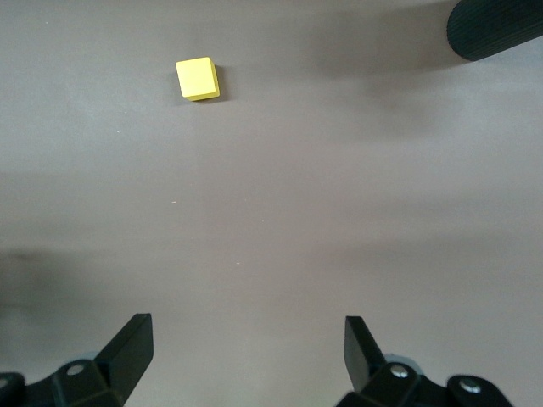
### Is it point (324, 358) or point (314, 102) that's closer to the camera?
point (314, 102)

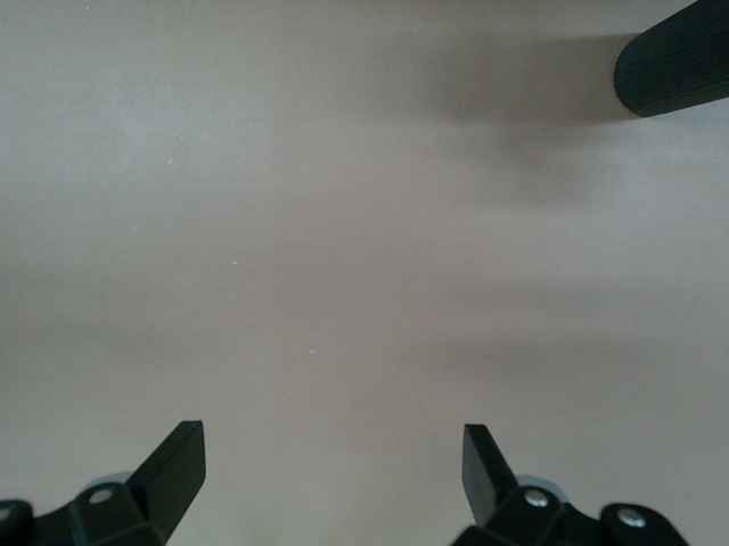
### Is it point (466, 34) or point (34, 482) that's closer to the camera?
point (466, 34)

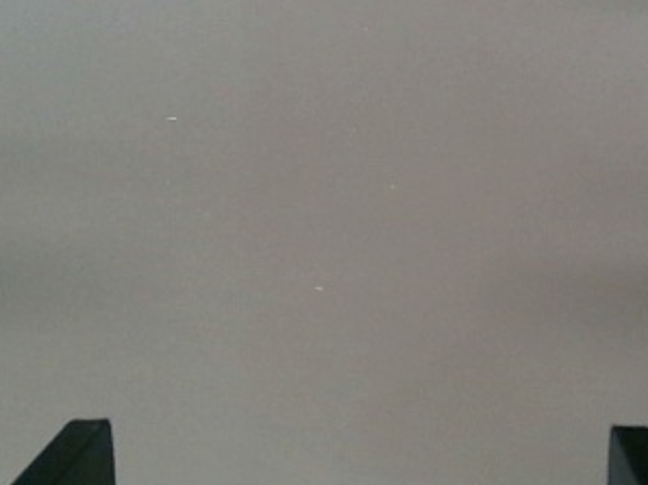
### Is it point (98, 357) or point (601, 166) that's closer to the camera?
point (601, 166)

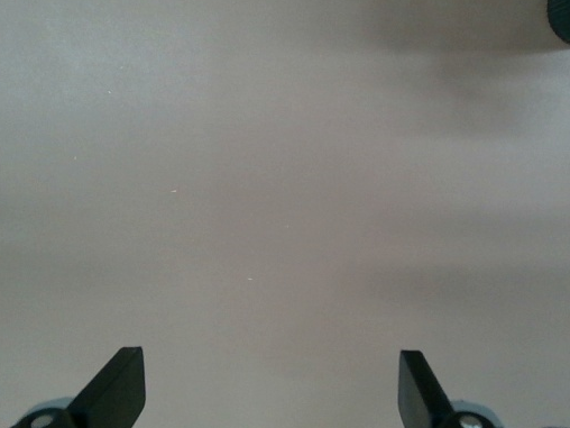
### Is it point (3, 34) or point (156, 385) that's closer to the camera?
point (3, 34)

